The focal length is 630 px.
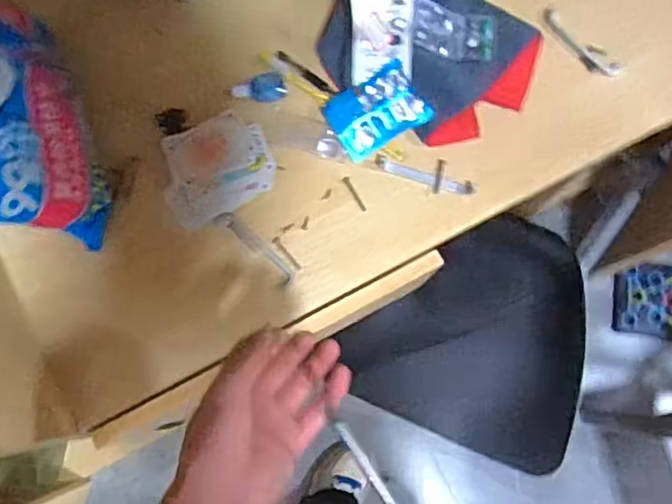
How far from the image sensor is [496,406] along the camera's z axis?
1.375 meters

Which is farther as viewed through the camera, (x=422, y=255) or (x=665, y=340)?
(x=665, y=340)

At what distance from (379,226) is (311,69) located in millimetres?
178

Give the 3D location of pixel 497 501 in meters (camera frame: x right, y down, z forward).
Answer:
(0.326, 0.502, 1.260)

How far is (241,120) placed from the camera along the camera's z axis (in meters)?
0.633

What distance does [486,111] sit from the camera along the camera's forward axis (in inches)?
25.89

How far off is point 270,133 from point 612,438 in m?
1.026

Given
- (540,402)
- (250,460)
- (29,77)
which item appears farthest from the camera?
(540,402)

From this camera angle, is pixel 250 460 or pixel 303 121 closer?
pixel 250 460

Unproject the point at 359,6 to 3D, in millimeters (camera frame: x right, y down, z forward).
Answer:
(23, -238, 605)

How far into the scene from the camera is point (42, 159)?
21.08 inches

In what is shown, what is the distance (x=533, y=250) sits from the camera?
4.404ft

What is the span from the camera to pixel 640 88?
2.152ft

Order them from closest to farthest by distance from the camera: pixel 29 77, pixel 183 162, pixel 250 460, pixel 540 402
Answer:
1. pixel 250 460
2. pixel 29 77
3. pixel 183 162
4. pixel 540 402

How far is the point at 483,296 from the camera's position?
141.8 centimetres

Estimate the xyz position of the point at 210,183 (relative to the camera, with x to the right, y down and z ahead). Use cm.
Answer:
(-12.6, -6.8, 62.9)

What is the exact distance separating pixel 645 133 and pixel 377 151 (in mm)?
274

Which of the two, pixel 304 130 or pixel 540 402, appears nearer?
pixel 304 130

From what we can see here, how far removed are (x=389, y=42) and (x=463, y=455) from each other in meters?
0.922

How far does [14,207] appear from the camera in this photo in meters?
0.510

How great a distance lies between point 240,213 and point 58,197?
0.169 m

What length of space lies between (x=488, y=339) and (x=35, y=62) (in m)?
1.106

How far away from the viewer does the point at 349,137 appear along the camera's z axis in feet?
2.104
